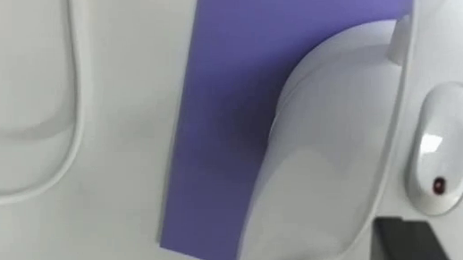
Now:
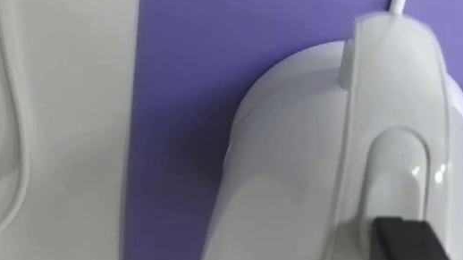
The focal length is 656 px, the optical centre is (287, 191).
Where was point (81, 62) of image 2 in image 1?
[142, 28]
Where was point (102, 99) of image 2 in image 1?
[158, 64]
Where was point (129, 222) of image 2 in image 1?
[173, 186]
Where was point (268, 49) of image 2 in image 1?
[321, 25]
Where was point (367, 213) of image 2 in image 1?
[419, 161]
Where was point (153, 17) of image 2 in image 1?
out of view
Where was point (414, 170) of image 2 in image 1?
out of view
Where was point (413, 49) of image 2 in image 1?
out of view
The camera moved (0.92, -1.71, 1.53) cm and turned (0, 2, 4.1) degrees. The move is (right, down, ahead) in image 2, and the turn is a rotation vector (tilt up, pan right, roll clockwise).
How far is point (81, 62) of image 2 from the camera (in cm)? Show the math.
Match in image 1: (142, 28)
Lens distortion: small
Corrected for the turn = (142, 28) rotated by (0, -2, -4.1) degrees = (106, 38)
Disparity in x = 106 − 81 = 25 px
Pixels from centre = 106 − 287 = -181 px
Depth = (focal length × move right − pixels from centre × move ahead) / disparity = (656 × 0.92 − (-181) × 1.53) / 25 = (603.52 − (-276.93)) / 25 = 880.45 / 25 = 35.2 cm
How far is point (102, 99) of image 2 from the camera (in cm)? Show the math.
Match in image 1: (158, 64)
Lens distortion: small
Corrected for the turn = (158, 64) rotated by (0, -2, -4.1) degrees = (125, 73)
Disparity in y = 73 − 99 = -26 px
Pixels from centre = 73 − 191 = -118 px
Depth = (focal length × move down − pixels from centre × move ahead) / disparity = (656 × (-1.71) − (-118) × 1.53) / (-26) = (-1121.76 − (-180.54)) / (-26) = -941.22 / (-26) = 36.2 cm
